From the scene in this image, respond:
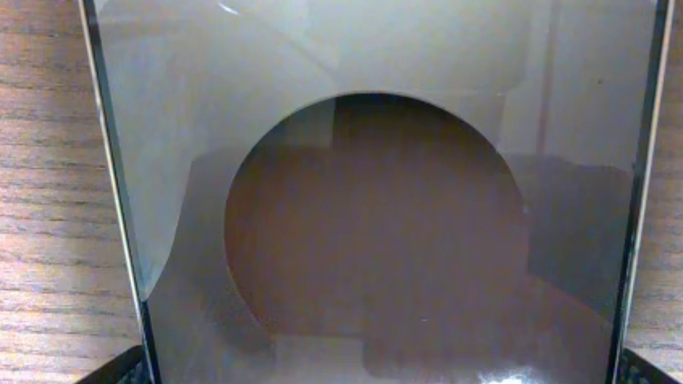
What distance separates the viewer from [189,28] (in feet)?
0.241

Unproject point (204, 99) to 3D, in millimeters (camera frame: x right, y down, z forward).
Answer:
(-19, -13, 77)

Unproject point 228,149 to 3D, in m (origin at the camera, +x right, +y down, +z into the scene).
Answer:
(-0.016, -0.006, 0.079)

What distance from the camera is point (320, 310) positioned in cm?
8.7

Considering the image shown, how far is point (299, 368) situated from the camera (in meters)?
0.090

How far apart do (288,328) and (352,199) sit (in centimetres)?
2.5

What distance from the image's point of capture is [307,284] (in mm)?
85

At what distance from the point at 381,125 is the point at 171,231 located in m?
0.037

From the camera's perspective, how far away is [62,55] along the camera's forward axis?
0.280 feet

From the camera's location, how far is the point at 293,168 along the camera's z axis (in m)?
0.079

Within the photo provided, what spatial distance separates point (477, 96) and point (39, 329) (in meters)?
0.089

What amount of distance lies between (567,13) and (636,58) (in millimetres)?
12

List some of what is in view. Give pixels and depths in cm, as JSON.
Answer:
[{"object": "phone", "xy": [381, 194], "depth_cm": 7.9}]

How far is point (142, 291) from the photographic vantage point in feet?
0.289

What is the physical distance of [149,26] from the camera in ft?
0.243
